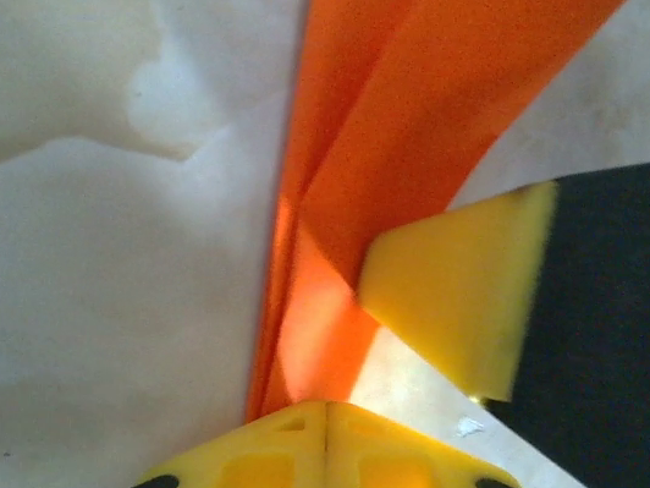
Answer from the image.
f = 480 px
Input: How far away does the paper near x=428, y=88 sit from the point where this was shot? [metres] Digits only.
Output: 0.102
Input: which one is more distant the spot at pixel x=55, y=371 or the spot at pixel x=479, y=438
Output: spot at pixel x=479, y=438
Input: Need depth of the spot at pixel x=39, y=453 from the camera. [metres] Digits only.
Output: 0.069
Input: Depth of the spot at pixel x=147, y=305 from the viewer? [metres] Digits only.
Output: 0.076
